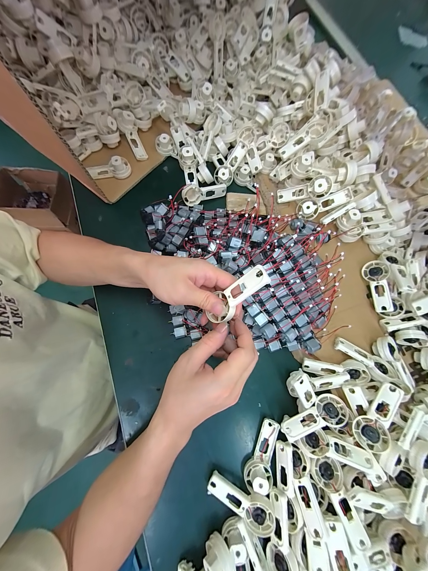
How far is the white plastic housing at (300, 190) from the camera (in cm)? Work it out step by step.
Opposite edges: (276, 201), (332, 182)
Real span ≈ 11.0 cm
Span in the image = √((332 - 276)² + (201 - 182)²) = 59 px
Focal length ≈ 190 px
Distance from the camera = focal length × real span / span in the image = 190 × 11.0 / 59 = 35.4 cm
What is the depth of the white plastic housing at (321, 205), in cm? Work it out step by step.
Opposite edges: (296, 212), (353, 196)
Real span ≈ 11.0 cm
Span in the image = √((353 - 296)² + (212 - 196)²) = 59 px
Distance from the camera = focal length × real span / span in the image = 190 × 11.0 / 59 = 35.4 cm
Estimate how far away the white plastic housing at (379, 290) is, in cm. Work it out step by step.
Opposite edges: (374, 260), (380, 314)
Real span ≈ 9.9 cm
Span in the image = √((380 - 374)² + (314 - 260)²) = 54 px
Distance from the camera = focal length × real span / span in the image = 190 × 9.9 / 54 = 34.8 cm
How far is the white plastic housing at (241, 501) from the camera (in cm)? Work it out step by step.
Opposite edges: (212, 474), (275, 529)
Real span ≈ 11.5 cm
Span in the image = √((275 - 212)² + (529 - 474)²) = 84 px
Distance from the camera = focal length × real span / span in the image = 190 × 11.5 / 84 = 26.0 cm
